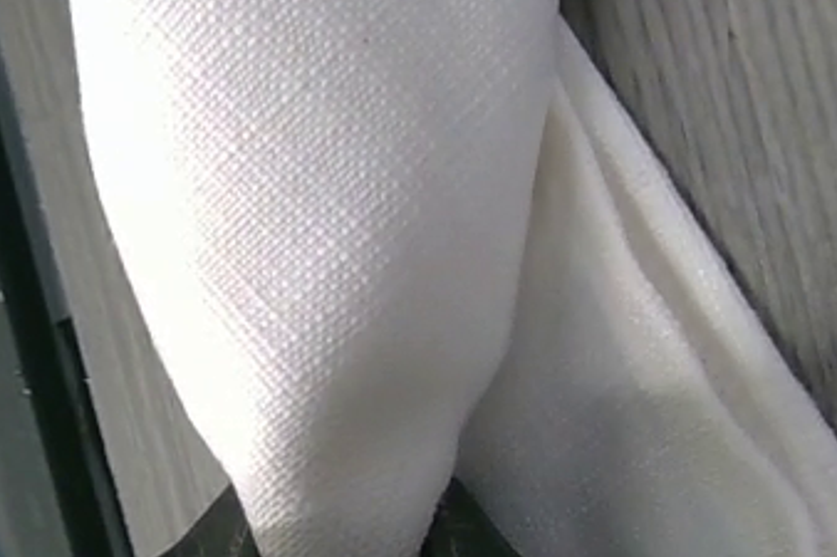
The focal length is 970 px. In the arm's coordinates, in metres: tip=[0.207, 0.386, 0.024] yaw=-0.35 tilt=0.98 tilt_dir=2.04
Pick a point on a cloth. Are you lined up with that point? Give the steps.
Cloth: at (357, 142)
Where the gripper would land if lowered vertically: (404, 478)
Gap right in the image ≈ 0.027 m, after correcting for the viewing angle (in raw pixels, the point is left of the landing spot)
Gap up in the image ≈ 0.054 m
Image right, in the arm's axes = (cos(yaw), sin(yaw)) = (cos(-0.35), sin(-0.35)) = (0.939, -0.343)
Image up, in the arm's axes = (-sin(yaw), cos(yaw)) = (0.343, 0.939)
Move = gap right · image right + gap up · image up = 0.027 · (0.939, -0.343) + 0.054 · (0.343, 0.939) = (0.044, 0.041) m
New position = tip + move = (0.207, 0.386) + (0.044, 0.041) = (0.251, 0.427) m
Distance to move = √(0.044² + 0.041²) = 0.060 m
Lined up (within 0.02 m)? 0.060 ≥ 0.02, so no
